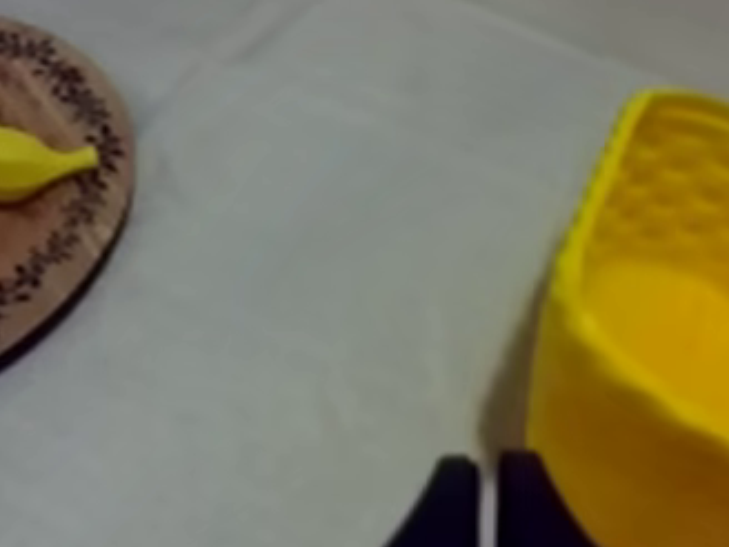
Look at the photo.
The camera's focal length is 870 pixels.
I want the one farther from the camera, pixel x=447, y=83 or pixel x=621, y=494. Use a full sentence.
Between pixel x=447, y=83 and pixel x=621, y=494, the greater distance from the camera belongs to pixel x=447, y=83.
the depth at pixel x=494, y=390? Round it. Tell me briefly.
The picture puts pixel x=494, y=390 at a depth of 0.38 m.
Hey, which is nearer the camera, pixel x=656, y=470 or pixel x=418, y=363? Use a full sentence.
For pixel x=656, y=470 versus pixel x=418, y=363, closer to the camera is pixel x=656, y=470.
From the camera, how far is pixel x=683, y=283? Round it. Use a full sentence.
Seen from the camera, pixel x=683, y=283 lies at a depth of 0.45 m.
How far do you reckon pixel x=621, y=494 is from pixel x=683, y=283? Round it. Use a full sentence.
Measured point to point, pixel x=621, y=494 and pixel x=683, y=283 are 0.19 m apart.
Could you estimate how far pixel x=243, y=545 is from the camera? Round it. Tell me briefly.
The distance between the lens and pixel x=243, y=545 is 0.31 m.
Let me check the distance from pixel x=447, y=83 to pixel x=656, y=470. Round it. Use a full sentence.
The vector from pixel x=447, y=83 to pixel x=656, y=470 has a length of 0.35 m.
